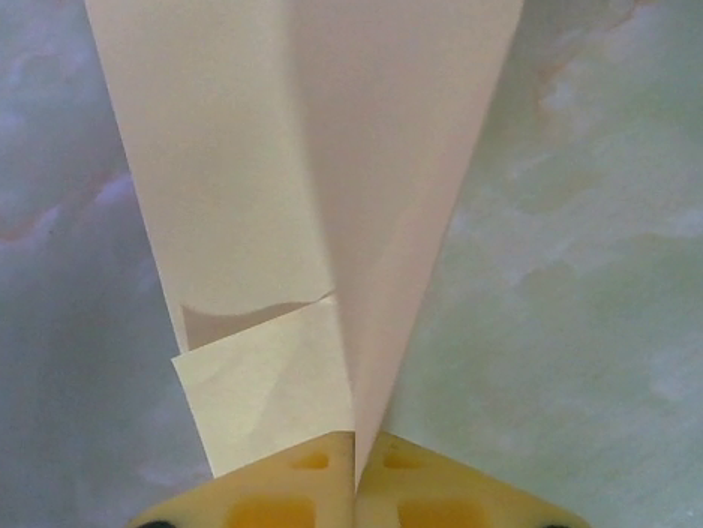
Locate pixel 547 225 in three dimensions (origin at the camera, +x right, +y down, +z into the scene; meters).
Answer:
(0.036, -0.007, 0.108)

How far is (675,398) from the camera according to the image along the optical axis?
0.100 meters

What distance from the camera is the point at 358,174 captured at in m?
0.116

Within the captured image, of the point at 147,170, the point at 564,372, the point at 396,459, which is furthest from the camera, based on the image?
the point at 147,170

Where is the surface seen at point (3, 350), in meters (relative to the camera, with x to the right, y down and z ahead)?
(-0.076, 0.019, 0.129)

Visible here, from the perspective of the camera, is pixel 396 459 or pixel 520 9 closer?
pixel 396 459

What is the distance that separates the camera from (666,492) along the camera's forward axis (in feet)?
0.323

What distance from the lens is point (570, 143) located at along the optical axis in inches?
4.31

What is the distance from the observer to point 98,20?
0.446ft

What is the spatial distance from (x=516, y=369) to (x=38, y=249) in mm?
105

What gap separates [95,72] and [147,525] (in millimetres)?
107

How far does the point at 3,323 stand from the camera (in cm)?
13.0

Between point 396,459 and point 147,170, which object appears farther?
point 147,170

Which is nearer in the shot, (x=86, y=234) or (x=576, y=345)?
(x=576, y=345)

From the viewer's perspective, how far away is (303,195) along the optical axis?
0.117m

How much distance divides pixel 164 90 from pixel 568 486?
113 millimetres

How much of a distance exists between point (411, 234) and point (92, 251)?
69 mm

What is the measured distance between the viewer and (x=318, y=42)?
0.397 ft

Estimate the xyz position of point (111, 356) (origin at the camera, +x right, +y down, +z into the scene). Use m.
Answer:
(-0.050, 0.019, 0.123)

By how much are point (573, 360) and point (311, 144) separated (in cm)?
6.4

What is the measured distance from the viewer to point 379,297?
0.369 ft

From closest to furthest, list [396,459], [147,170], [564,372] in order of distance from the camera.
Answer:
[396,459] → [564,372] → [147,170]

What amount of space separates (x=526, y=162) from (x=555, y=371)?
3.9cm
